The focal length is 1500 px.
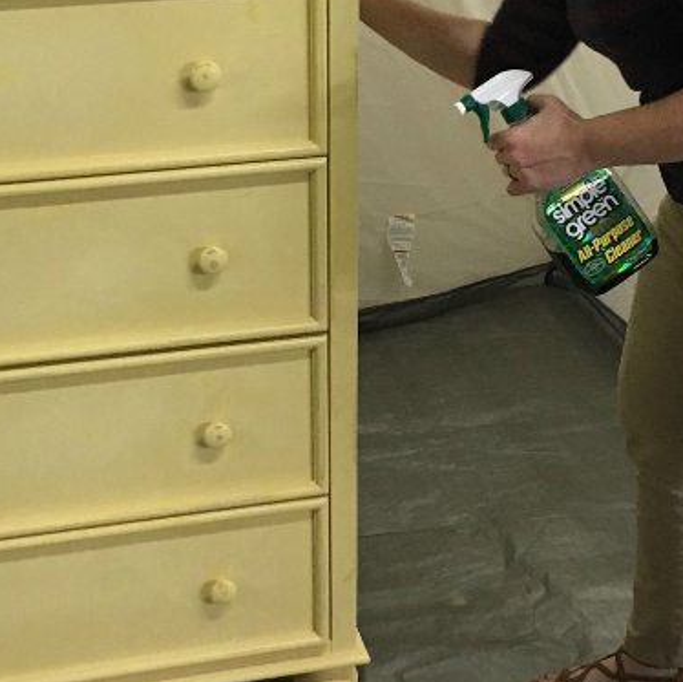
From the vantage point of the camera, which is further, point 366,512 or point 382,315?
point 382,315

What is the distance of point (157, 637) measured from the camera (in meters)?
1.74

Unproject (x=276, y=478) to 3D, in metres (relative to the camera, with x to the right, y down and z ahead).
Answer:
(-0.07, 0.15, 1.70)

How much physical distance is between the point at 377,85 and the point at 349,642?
1144 mm

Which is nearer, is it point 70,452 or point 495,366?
point 70,452

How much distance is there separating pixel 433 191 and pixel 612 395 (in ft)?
1.66

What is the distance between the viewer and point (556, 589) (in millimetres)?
2079

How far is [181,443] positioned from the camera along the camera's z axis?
1.65 meters

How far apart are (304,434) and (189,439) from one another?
0.43 feet

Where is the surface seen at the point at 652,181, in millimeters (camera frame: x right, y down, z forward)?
(497, -254, 2380)

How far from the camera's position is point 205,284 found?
157 cm

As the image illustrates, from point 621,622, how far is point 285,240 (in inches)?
30.7

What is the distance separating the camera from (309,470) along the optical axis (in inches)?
67.2

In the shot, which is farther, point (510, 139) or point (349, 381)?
point (349, 381)

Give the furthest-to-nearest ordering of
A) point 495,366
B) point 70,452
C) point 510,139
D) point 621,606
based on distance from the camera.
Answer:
1. point 495,366
2. point 621,606
3. point 70,452
4. point 510,139

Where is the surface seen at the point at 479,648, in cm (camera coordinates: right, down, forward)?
(18, 39, 197)

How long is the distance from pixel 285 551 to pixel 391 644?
309 millimetres

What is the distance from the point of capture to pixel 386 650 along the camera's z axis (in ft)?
6.44

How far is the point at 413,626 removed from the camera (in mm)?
2009

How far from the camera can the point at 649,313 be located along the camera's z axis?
63.0 inches

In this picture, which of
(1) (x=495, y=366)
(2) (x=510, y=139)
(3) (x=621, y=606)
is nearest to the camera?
(2) (x=510, y=139)

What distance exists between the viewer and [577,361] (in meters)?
2.64

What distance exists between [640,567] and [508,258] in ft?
3.91
